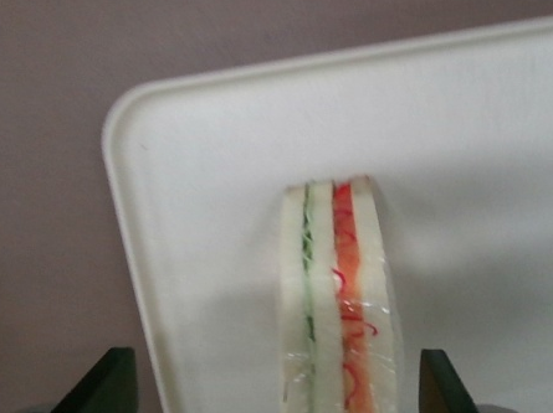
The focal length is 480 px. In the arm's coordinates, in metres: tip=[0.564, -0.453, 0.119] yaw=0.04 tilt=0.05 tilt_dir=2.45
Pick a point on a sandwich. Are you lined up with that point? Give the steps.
Sandwich: at (338, 318)
Spot straight below the gripper: (295, 295)
Error right in the picture ≈ 0.020 m
Error up in the picture ≈ -0.008 m
Picture right, in the arm's axes = (cos(yaw), sin(yaw)) = (cos(0.04), sin(0.04)) = (0.999, 0.040)
Picture up, in the arm's axes = (-sin(yaw), cos(yaw)) = (-0.040, 0.999)
Move = error right × picture right + error up × picture up = 0.020 × (0.999, 0.040) + (-0.008) × (-0.040, 0.999) = (0.020, -0.007) m
Target = tip + move = (0.564, -0.453) + (0.020, -0.007) = (0.584, -0.460) m
Distance to move = √(0.020² + (-0.007)²) = 0.021 m
Lined up (within 0.02 m)? 0.021 ≥ 0.02, so no
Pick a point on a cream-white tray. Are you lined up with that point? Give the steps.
Cream-white tray: at (537, 207)
Spot straight below the gripper: (295, 295)
Error right in the picture ≈ 0.131 m
Error up in the picture ≈ 0.033 m
Picture right, in the arm's axes = (cos(yaw), sin(yaw)) = (cos(0.04), sin(0.04)) = (0.999, 0.040)
Picture up, in the arm's axes = (-sin(yaw), cos(yaw)) = (-0.040, 0.999)
Move = error right × picture right + error up × picture up = 0.131 × (0.999, 0.040) + 0.033 × (-0.040, 0.999) = (0.130, 0.038) m
Target = tip + move = (0.564, -0.453) + (0.130, 0.038) = (0.694, -0.415) m
Distance to move = √(0.130² + 0.038²) = 0.135 m
Lined up (within 0.02 m)? 0.135 ≥ 0.02, so no
